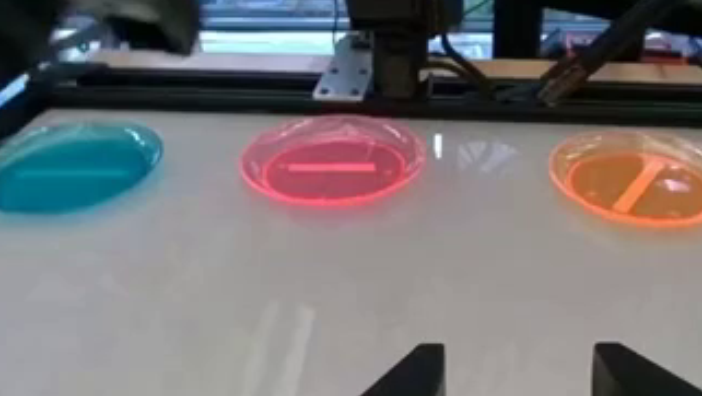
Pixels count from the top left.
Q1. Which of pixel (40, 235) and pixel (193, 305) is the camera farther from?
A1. Pixel (40, 235).

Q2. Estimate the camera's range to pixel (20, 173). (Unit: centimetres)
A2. 63.9 cm.

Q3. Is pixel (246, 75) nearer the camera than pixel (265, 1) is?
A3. Yes.

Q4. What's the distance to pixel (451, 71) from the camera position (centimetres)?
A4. 73.3 cm.

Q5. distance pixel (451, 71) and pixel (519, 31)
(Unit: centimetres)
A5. 36.4 cm.

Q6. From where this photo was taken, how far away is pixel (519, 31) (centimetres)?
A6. 104.5 cm.

